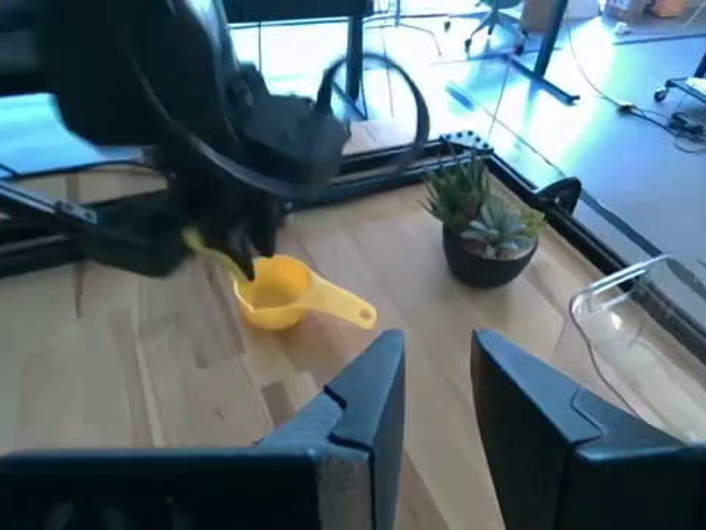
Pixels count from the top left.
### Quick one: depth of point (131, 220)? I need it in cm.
Around 26.7cm

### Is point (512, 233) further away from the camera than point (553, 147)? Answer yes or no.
No

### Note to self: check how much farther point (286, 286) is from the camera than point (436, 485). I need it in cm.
Around 11.5cm

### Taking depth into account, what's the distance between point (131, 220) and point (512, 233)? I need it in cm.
Around 33.2cm

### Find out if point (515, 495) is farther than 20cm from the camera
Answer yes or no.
No

